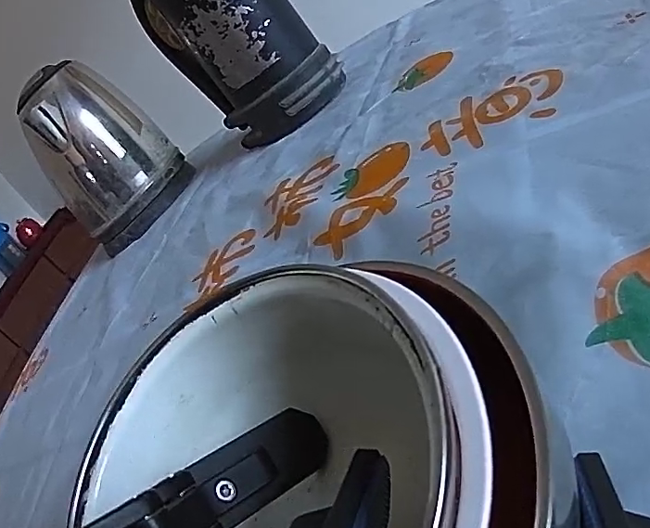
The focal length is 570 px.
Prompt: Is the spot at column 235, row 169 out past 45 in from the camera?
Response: Nope

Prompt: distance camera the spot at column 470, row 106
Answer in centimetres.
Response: 34.0 cm

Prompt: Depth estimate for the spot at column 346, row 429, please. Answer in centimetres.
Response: 14.7 cm

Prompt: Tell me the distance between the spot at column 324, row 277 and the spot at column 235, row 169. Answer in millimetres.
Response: 472 mm

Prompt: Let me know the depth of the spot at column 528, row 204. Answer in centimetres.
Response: 22.7 cm

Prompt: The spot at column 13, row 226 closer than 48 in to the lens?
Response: Nope

